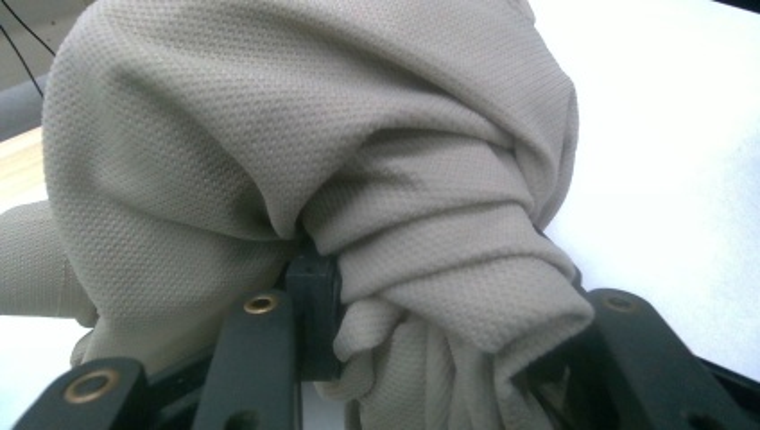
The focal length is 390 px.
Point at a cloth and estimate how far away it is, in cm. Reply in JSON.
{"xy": [357, 122], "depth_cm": 6.4}
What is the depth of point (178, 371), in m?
0.067
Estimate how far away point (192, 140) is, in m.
0.067
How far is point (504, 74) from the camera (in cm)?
7.4
